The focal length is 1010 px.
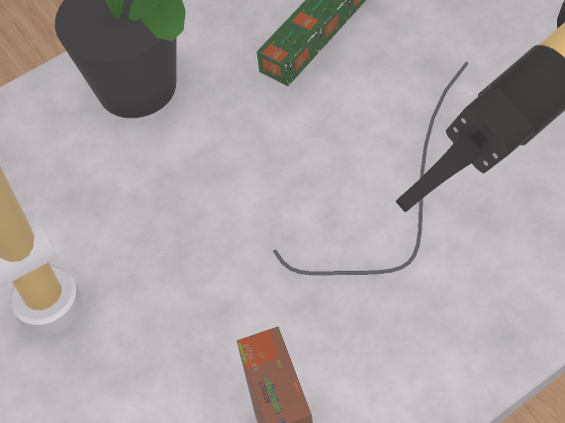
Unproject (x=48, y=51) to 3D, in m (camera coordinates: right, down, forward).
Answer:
(-0.601, -0.411, 2.579)

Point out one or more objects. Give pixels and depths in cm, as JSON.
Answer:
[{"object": "box", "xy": [315, 22], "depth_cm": 124.8}]

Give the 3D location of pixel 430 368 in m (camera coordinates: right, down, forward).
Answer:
(0.151, 0.159, 1.026)

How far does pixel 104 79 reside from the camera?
1.156 m

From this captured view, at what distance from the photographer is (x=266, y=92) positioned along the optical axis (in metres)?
1.243

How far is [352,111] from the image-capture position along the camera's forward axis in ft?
3.992

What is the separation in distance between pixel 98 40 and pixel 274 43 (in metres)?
0.222

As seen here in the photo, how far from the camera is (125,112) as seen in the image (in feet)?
4.012

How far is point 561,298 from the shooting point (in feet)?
3.471

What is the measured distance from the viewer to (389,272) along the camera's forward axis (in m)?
1.088

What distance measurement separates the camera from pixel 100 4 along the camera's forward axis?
1168 mm

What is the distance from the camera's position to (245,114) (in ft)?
4.023
